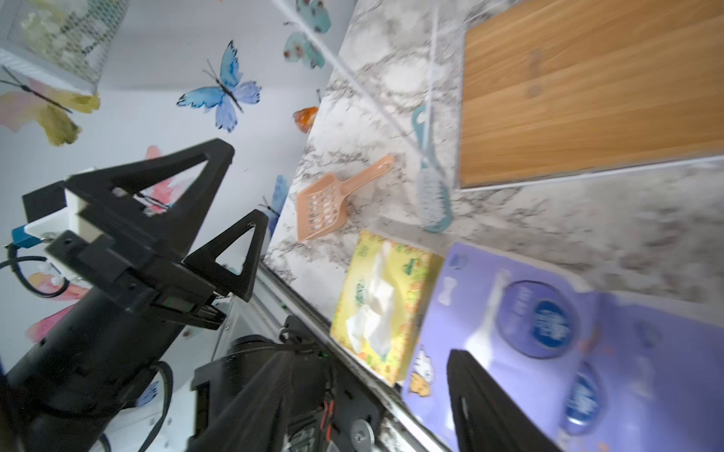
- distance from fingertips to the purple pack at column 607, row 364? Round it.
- ~7 in
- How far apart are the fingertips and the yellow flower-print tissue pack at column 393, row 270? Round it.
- ~6 in
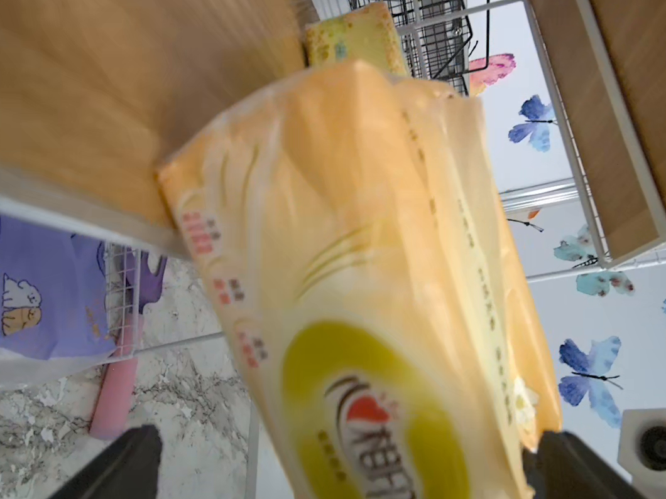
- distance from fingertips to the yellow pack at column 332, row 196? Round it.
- ~2 in
